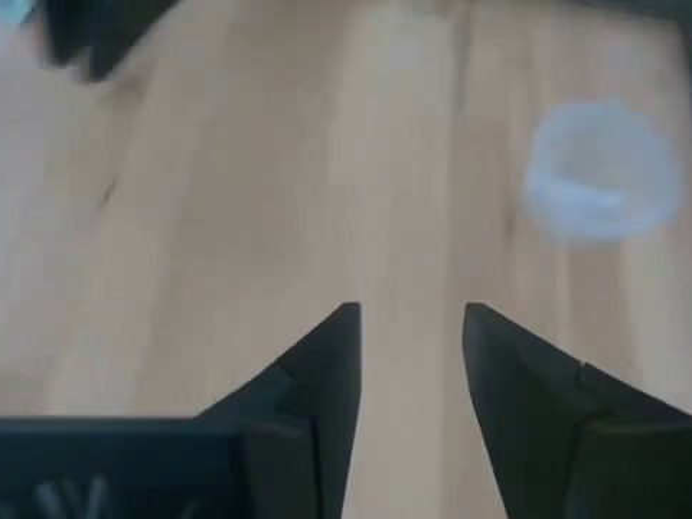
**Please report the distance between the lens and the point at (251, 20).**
~40.7 centimeters

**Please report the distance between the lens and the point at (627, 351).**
~33.3 centimeters

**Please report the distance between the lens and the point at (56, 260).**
~30.4 centimeters

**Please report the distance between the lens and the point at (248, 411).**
~6.1 centimeters

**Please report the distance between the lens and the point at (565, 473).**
~5.9 centimeters

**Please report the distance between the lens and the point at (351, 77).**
~39.8 centimeters

